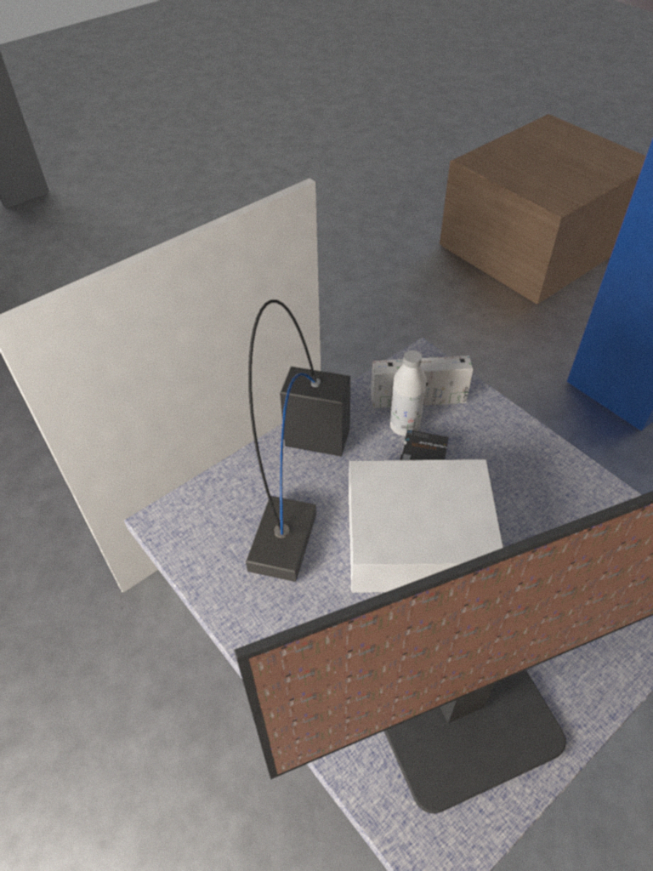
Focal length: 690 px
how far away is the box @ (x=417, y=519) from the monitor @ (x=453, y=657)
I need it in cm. roughly 35.9 cm
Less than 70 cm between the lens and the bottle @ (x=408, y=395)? no
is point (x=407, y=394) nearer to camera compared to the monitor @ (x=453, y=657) no
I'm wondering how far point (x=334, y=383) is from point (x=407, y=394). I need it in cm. roughly 12.9 cm
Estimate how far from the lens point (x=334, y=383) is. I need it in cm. roughly 115.9 cm
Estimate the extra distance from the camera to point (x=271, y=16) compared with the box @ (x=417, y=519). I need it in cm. roughly 366.4 cm
